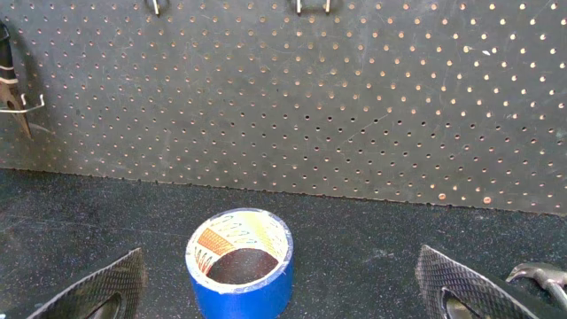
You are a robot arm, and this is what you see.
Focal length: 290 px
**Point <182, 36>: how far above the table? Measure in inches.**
7.4

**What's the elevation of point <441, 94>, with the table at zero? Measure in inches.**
5.4

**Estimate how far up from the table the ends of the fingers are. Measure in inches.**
6.1

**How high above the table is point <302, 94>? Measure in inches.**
5.1

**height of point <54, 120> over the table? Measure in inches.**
3.2

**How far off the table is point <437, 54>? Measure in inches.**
6.9

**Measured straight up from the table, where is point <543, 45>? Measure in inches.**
7.3

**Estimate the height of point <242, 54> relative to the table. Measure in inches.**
6.7

